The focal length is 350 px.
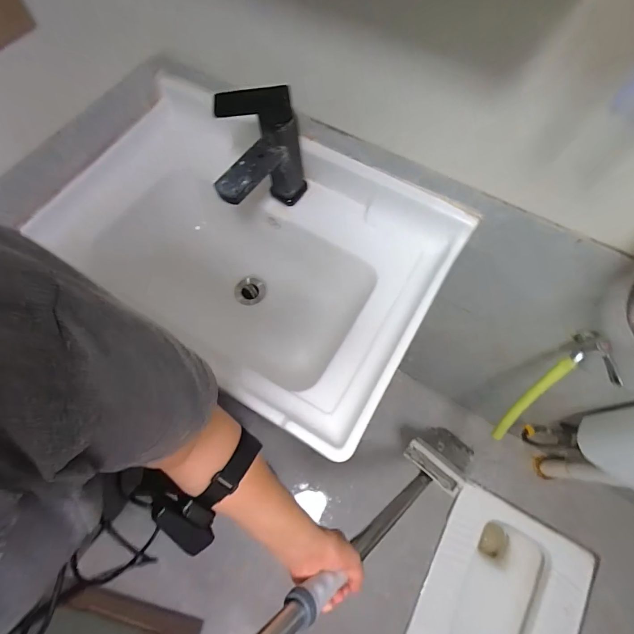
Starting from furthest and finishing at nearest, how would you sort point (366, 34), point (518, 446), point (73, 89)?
1. point (518, 446)
2. point (73, 89)
3. point (366, 34)

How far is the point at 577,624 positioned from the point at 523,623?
142 millimetres

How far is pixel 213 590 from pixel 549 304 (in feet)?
4.049

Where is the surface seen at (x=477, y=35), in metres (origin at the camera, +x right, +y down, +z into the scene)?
(0.149, -0.262, 0.329)

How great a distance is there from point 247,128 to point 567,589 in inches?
58.59

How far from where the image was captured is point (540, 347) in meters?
0.706

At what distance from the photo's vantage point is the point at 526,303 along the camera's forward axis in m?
0.631

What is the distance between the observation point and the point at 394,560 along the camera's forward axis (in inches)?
42.24

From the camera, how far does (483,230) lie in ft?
1.793

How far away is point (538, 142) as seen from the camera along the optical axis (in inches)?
16.37

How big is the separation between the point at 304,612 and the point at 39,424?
0.356 metres

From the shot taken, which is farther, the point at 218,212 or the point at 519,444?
the point at 519,444

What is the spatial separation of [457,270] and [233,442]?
0.484 m

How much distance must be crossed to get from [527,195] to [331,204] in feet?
0.998

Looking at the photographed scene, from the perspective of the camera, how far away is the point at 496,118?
415 millimetres

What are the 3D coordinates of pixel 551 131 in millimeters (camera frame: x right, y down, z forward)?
(263, -209, 398)

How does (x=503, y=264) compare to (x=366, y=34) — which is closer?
(x=366, y=34)

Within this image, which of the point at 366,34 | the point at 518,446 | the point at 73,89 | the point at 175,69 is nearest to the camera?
the point at 366,34

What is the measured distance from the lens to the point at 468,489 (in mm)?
1146

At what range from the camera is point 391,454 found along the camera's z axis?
1193 mm

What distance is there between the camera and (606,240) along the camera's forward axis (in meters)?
0.452

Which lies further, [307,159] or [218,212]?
[218,212]

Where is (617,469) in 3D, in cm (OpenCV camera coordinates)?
(65.5, 33.3, 77.1)
